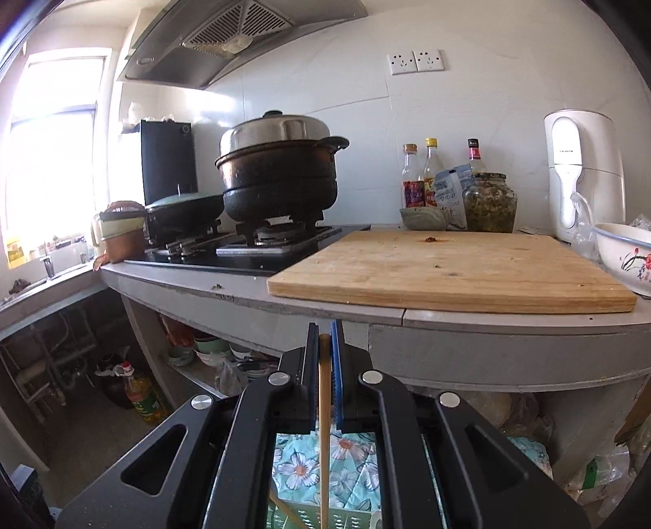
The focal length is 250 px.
At what distance from the camera does point column 202, row 132 appear?
103.1cm.
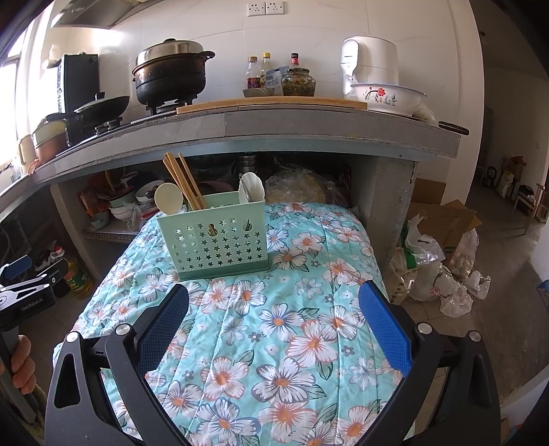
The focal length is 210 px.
At what distance from the camera does point column 304, row 274 appear?
37.8cm.
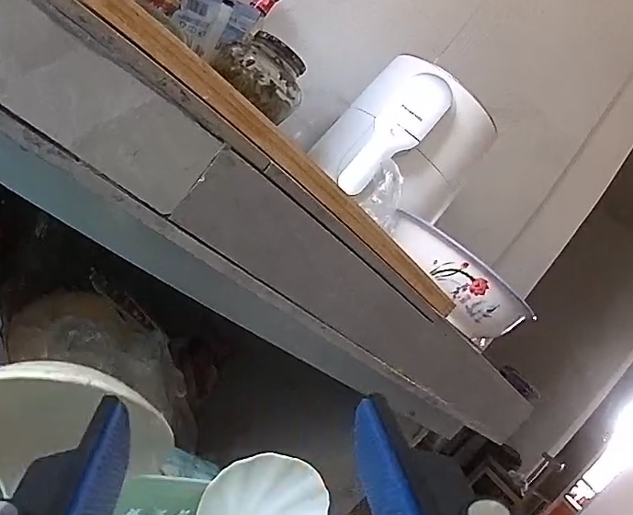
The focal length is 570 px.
At what distance from the camera does point column 321, row 85 appear?
100.7cm.
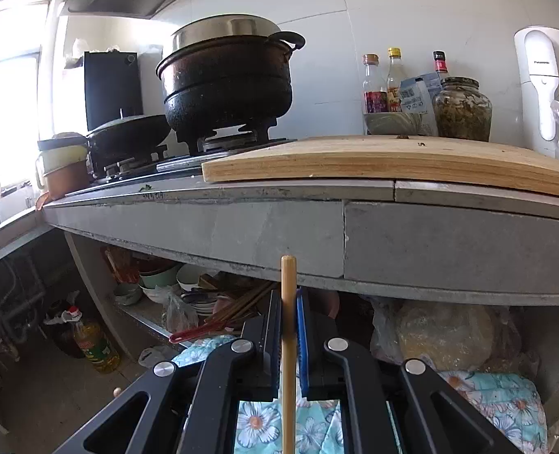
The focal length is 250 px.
At what distance from the camera does point column 265, row 392 appear?
6.6cm.
